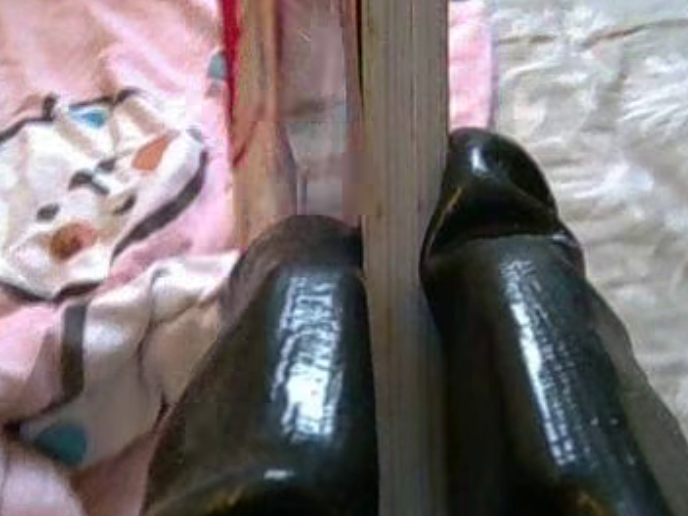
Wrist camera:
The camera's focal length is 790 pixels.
The point at (x=663, y=159) or the point at (x=356, y=260): which one is farther away from the camera?
Answer:
point at (x=663, y=159)
Is the point at (x=171, y=61) less than 1000 mm away from where the picture was taken? Reply YES or NO.
Answer:
YES.
Quick one: the point at (x=659, y=221) or the point at (x=548, y=235), which is farther out from the camera?
Answer:
point at (x=659, y=221)
Find the depth of the point at (x=647, y=233). Use millimetres. Number only.
Answer:
479
does the point at (x=343, y=286) sit further than 30 mm away from the lens
Reply YES or NO.
Answer:
YES.
Distance from the point at (x=356, y=260) to the point at (x=663, y=159), in millimetres? Number only.
Answer:
498
